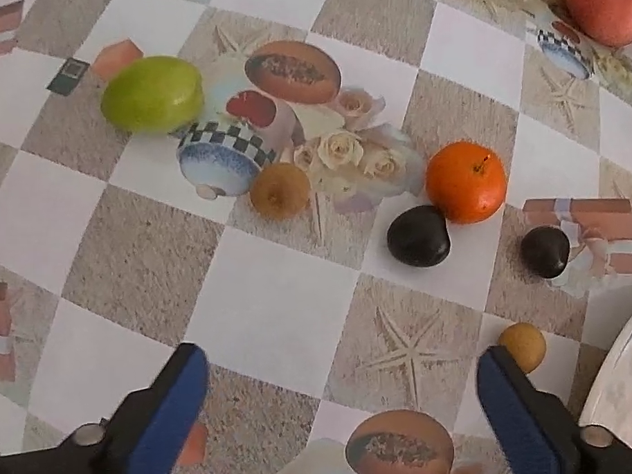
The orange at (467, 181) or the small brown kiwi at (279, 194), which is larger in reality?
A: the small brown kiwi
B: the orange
B
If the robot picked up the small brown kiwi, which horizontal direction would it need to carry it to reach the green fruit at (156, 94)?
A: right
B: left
B
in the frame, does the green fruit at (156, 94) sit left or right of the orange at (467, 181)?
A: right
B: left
B
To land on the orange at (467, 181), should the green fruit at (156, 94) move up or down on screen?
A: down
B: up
A
